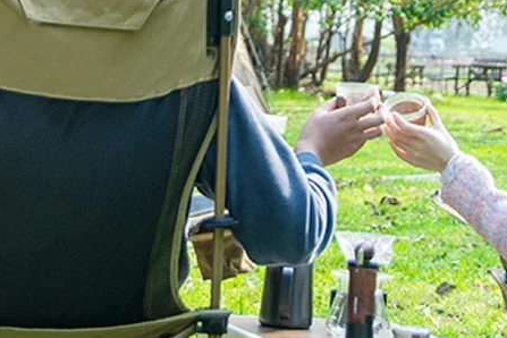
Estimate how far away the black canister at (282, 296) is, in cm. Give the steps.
Edge pixels: (284, 265), (284, 329)
Actual size ~ 13.2 cm
Size in the image = 329 - 265 = 64 px
Focal length ~ 1370 px
Distance from the camera = focal length * actual size / size in the image = 1370 * 13.2 / 64 = 282.6 cm
